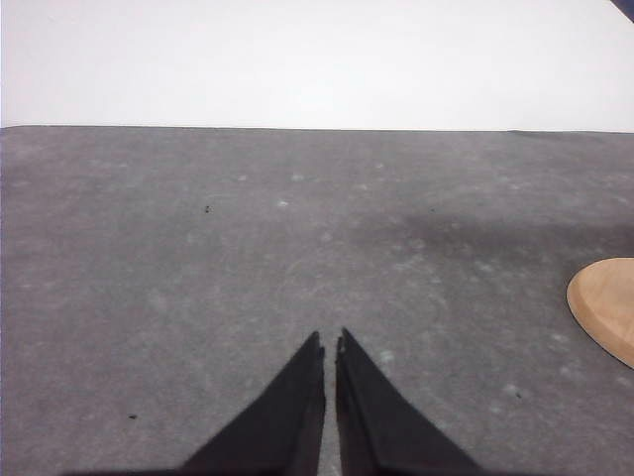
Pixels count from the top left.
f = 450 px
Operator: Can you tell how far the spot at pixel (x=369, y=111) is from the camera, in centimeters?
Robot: 71.4 cm.
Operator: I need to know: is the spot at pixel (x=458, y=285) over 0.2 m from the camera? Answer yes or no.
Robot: Yes.
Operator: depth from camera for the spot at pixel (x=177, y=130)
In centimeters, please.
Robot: 68.2 cm.
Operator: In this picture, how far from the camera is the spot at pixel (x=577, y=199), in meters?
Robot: 0.520 m.
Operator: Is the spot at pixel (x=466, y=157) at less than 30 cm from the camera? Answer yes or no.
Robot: No.
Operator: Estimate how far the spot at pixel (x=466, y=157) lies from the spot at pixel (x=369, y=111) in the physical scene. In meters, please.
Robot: 0.176 m.
